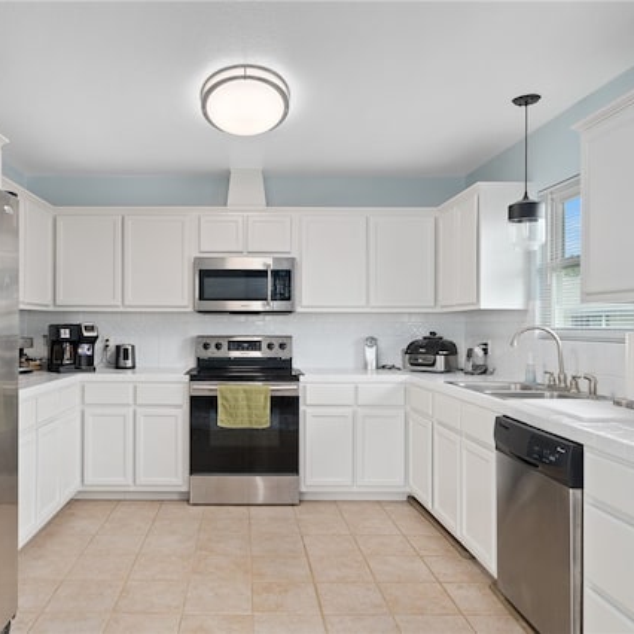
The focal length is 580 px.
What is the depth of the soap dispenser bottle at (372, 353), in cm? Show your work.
Opposite edges: (371, 336), (371, 370)
True span ≈ 27.4 cm
Span in pixels = 370 - 336 = 34 px
Distance = focal length × true span / span in pixels = 580 × 27.4 / 34 = 467.4 cm
